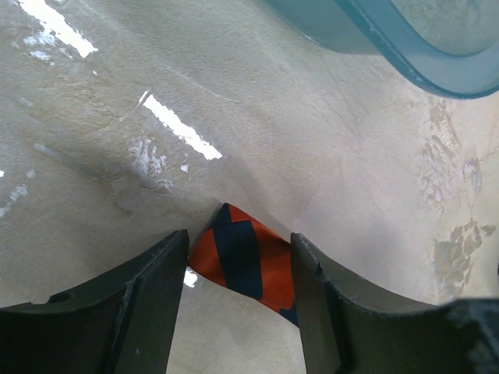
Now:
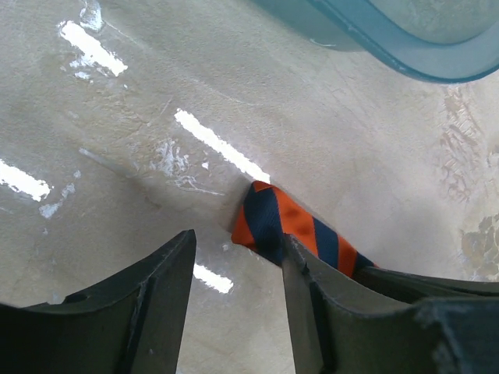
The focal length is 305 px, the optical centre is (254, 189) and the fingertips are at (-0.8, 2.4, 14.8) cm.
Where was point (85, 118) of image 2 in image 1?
[42, 107]
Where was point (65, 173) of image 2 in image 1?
[16, 172]
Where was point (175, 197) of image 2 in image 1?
[148, 203]
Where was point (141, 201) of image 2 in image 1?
[109, 207]
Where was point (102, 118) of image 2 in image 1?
[64, 109]
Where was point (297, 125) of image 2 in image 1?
[285, 128]
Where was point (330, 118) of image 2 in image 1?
[319, 122]
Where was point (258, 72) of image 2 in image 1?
[247, 68]
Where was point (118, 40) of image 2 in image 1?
[86, 16]
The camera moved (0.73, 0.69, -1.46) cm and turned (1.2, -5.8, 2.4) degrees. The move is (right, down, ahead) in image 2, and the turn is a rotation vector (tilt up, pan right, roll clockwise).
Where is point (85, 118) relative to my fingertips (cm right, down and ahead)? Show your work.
Match in image 1: (42, 107)
Lens distortion: small
Corrected for the turn = (42, 107) rotated by (-1.2, 5.8, -2.4) degrees = (83, 126)
Shift in y = 126 - 118 = 8 px, too small to triangulate
Depth ≈ 13.5 cm
Right of the camera = (x - centre x) · depth / focal length = (85 - 254) · 13.5 / 305 = -7.5 cm
Down from the camera = (y - centre y) · depth / focal length = (118 - 189) · 13.5 / 305 = -3.1 cm
Offset = (right, down, depth) - fingertips = (-7.5, -3.1, 13.5) - (-0.8, 2.4, 14.8) = (-6.7, -5.5, -1.3) cm
If I closed now, would that point be between the fingertips? no
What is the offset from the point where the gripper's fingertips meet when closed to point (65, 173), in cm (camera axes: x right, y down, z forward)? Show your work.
Match in image 1: (16, 172)
Lens distortion: small
Corrected for the turn = (16, 172) rotated by (-1.2, 5.8, -2.4) degrees = (62, 188)
Shift in y = 188 - 173 = 15 px
Pixels from centre = 188 - 189 = -1 px
Depth = (focal length · move down - pixels from centre · move ahead) / shift = (305 · 0.69 - (-1) · (-1.46)) / 15 = (210.45 - 1.46) / 15 = 208.99 / 15 = 13.9 cm
Right of the camera = (x - centre x) · depth / focal length = (65 - 254) · 13.9 / 305 = -8.6 cm
Down from the camera = (y - centre y) · depth / focal length = (173 - 189) · 13.9 / 305 = -0.7 cm
Offset = (right, down, depth) - fingertips = (-8.6, -0.7, 13.9) - (-0.8, 2.4, 14.8) = (-7.8, -3.1, -0.9) cm
If I closed now, would that point be between the fingertips? no
